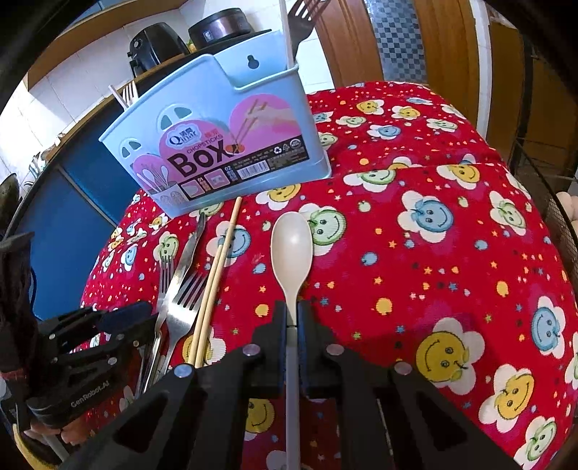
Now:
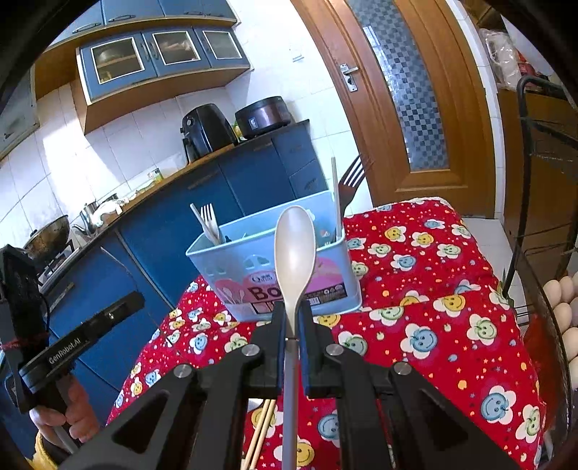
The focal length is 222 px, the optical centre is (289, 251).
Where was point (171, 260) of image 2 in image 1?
[119, 182]
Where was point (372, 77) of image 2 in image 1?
out of view
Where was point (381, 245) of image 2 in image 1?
[353, 117]
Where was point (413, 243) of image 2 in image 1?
[394, 115]
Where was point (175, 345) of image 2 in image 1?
[109, 267]
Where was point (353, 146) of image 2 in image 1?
[319, 54]
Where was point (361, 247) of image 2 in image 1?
[327, 119]
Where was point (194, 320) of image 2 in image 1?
[131, 233]
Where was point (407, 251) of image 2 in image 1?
[387, 122]
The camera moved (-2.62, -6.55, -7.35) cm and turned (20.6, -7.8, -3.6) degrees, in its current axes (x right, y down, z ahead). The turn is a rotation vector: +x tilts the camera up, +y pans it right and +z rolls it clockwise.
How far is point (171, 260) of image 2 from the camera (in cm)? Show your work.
In image 1: (119, 182)
Lens distortion: too large to triangulate
Depth by eye ≈ 67.1 cm
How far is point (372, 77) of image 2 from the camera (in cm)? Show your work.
In image 1: out of view, so can't triangulate
Depth by eye ≈ 87.9 cm
